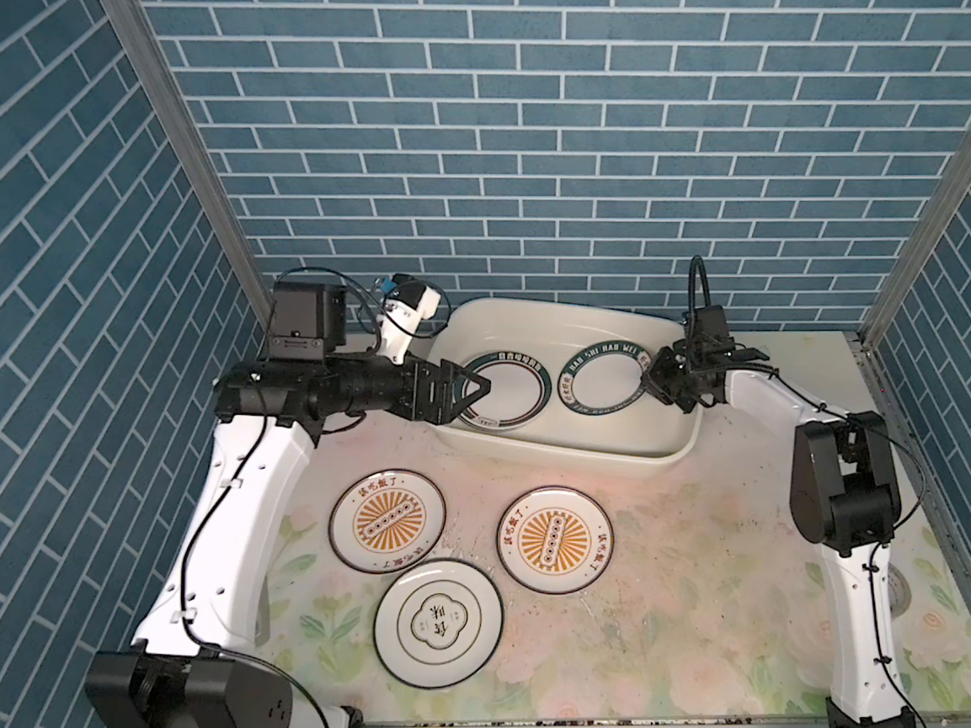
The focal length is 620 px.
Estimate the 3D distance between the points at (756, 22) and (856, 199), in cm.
36.2
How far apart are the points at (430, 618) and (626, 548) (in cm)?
30.5
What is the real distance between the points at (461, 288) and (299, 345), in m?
0.65
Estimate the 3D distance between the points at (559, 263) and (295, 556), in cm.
66.4
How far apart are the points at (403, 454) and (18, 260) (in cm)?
57.0
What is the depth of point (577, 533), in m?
0.96
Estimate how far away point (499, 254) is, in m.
1.13
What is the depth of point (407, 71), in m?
0.88
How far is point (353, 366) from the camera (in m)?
0.61
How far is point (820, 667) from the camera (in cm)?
83.8
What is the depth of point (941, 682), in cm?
82.8
